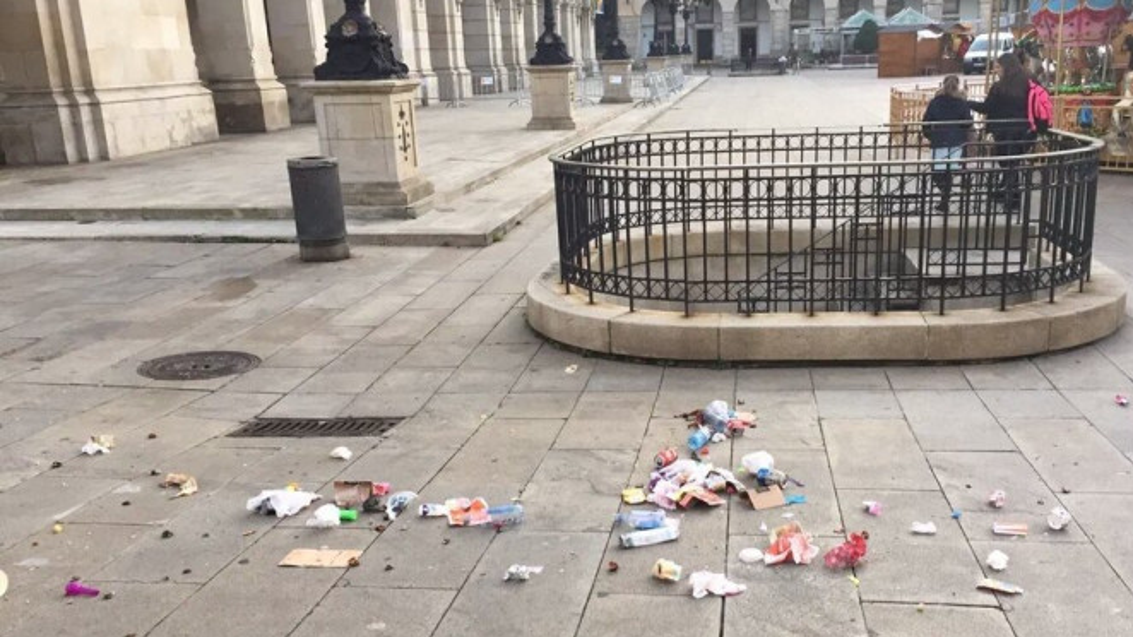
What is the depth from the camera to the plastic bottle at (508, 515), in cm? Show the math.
Edges: (488, 514), (524, 514)
True span across the line of sight ≈ 17.0 cm
Span in the image = 524 - 488 = 36 px
Focal length ≈ 1040 px
Depth = focal length · true span / span in the image = 1040 · 17.0 / 36 = 491.1 cm
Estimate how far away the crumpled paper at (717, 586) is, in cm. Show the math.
Edges: (689, 588), (746, 585)
True span across the line of sight ≈ 22.8 cm
Span in the image = √((746 - 689)² + (588 - 585)²) = 57 px
Depth = focal length · true span / span in the image = 1040 · 22.8 / 57 = 416.0 cm
